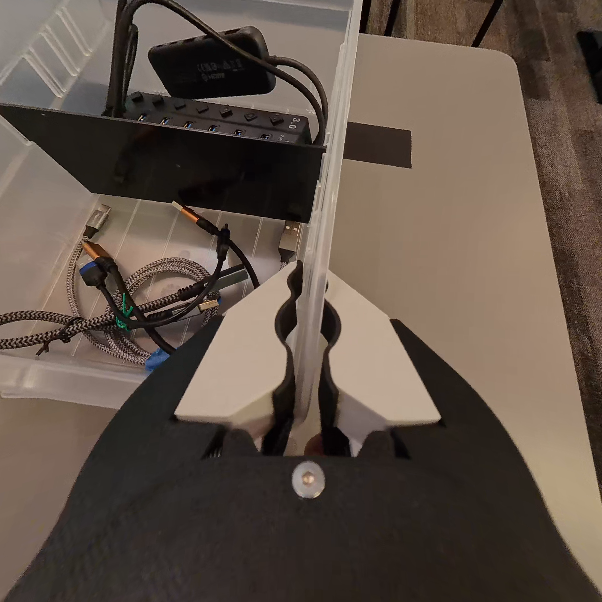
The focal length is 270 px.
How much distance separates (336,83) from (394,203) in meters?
0.103

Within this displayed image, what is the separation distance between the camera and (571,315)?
0.954 metres

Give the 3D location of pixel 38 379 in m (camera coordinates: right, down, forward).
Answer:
(-0.126, 0.037, 0.136)

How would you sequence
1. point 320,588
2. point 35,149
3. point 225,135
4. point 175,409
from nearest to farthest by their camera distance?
1. point 320,588
2. point 175,409
3. point 225,135
4. point 35,149

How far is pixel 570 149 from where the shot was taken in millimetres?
1205

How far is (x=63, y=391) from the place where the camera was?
13.5 centimetres

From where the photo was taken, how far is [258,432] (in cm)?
7.2

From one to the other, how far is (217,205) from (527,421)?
0.884ft

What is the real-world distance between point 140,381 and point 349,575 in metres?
0.130

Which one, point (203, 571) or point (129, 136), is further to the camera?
point (129, 136)

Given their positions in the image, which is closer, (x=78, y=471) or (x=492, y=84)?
(x=78, y=471)

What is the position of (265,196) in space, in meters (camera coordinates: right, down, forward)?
(-0.025, -0.077, 0.197)

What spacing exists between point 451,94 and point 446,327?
0.837ft

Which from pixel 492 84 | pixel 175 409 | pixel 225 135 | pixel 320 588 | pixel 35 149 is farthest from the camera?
pixel 492 84

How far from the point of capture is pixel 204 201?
0.214 metres

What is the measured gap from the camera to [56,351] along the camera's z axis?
0.184 meters

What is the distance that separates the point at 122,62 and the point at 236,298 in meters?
0.183

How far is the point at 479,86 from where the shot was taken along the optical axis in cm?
27.9

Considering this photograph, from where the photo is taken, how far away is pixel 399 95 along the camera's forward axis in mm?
273

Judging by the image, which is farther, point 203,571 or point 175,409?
point 175,409

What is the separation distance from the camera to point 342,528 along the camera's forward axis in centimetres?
4.5

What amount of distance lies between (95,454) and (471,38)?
2.298 metres

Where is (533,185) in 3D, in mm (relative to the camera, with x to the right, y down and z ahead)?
(213, -106, 239)
